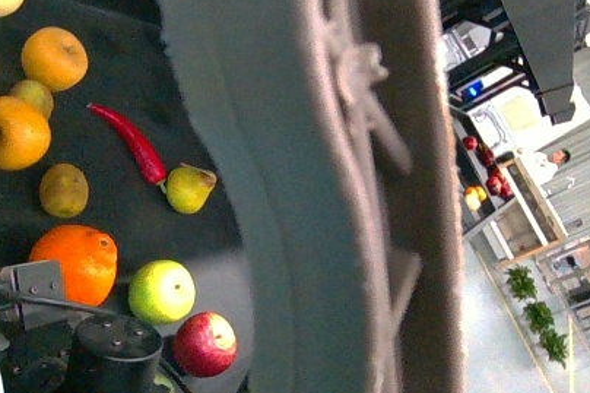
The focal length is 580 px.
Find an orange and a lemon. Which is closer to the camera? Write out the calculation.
Orange: pixel (85, 250), depth ≈ 61.1 cm
Lemon: pixel (64, 189), depth ≈ 68.2 cm
Comparison: 61.1 < 68.2
Answer: orange
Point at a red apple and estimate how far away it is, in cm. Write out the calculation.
Pixel: (205, 339)
Opposite edges: (196, 314), (212, 376)
Size in the image = √((212 - 196)² + (376 - 314)²) = 64 px
Actual size ≈ 8.1 cm
Depth = focal length · actual size / size in the image = 580 · 8.1 / 64 = 73.4 cm
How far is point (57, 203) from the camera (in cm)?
68.1
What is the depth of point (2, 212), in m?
0.65
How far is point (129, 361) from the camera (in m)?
0.36
